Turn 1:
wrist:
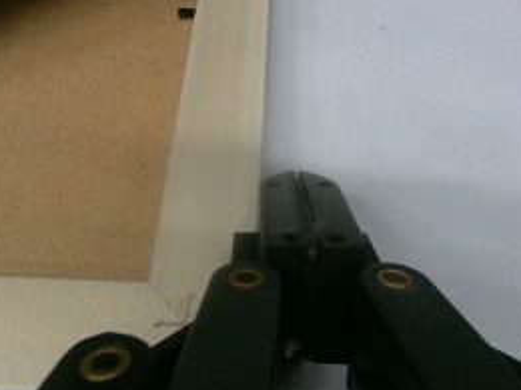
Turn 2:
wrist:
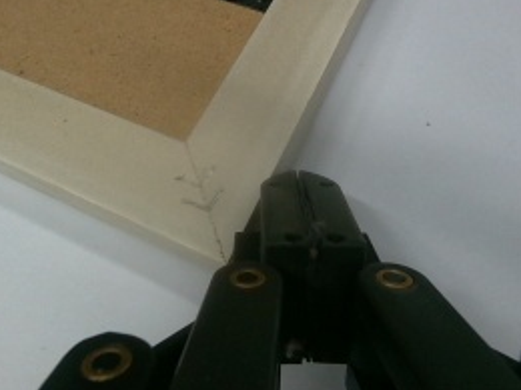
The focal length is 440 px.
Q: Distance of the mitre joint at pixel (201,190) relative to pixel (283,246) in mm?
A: 52 mm
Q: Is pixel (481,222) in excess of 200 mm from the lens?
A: no
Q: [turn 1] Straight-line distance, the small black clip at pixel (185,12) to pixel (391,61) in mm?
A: 78 mm
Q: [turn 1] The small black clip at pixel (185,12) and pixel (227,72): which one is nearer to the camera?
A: pixel (227,72)
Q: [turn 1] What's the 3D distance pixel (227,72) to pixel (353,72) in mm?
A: 43 mm
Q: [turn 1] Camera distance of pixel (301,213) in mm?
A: 89 mm
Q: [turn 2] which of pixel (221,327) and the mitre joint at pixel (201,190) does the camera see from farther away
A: the mitre joint at pixel (201,190)
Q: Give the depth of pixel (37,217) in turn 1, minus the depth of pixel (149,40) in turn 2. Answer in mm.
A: -62 mm
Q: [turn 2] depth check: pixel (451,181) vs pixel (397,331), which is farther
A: pixel (451,181)
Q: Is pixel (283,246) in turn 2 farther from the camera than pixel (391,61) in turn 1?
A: no
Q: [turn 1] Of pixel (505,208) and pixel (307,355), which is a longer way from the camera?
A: pixel (505,208)
